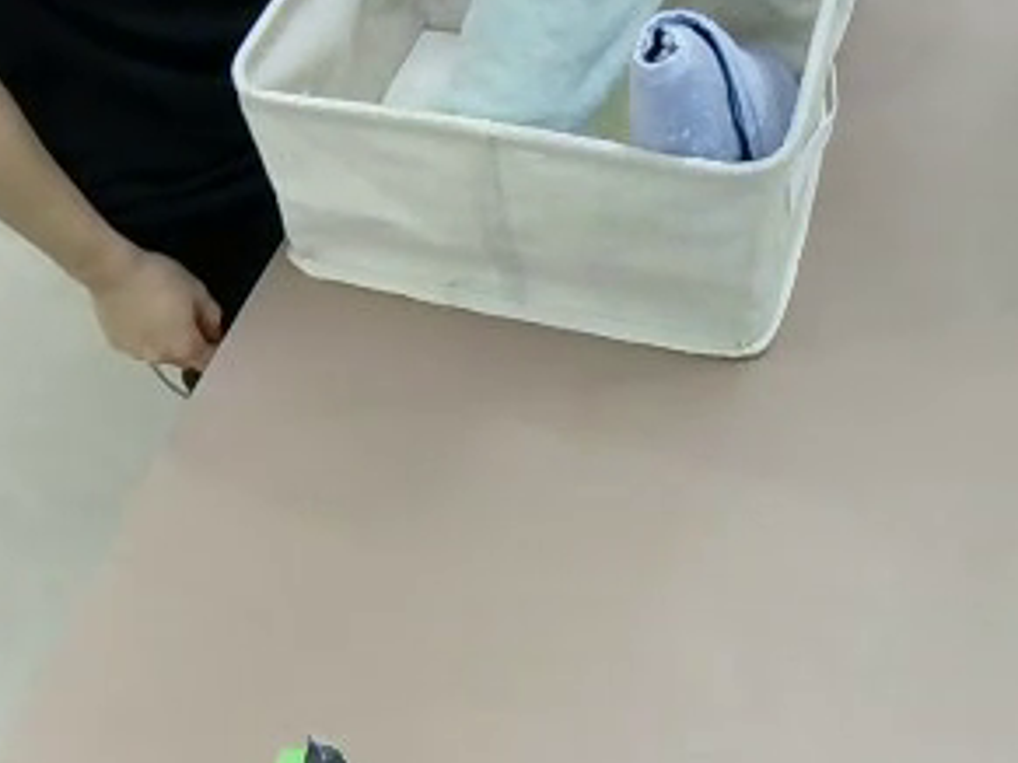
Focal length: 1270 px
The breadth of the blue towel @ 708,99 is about 6 cm.
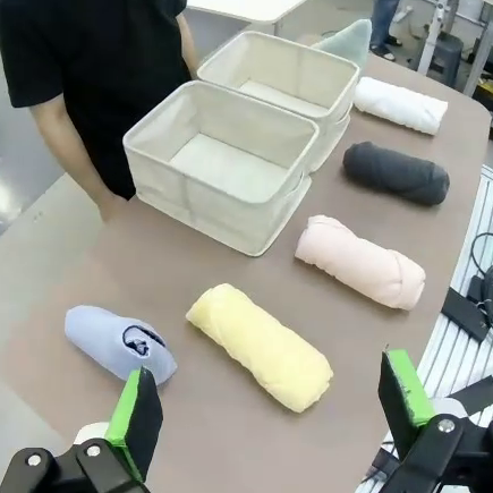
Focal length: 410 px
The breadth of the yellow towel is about 8 cm.
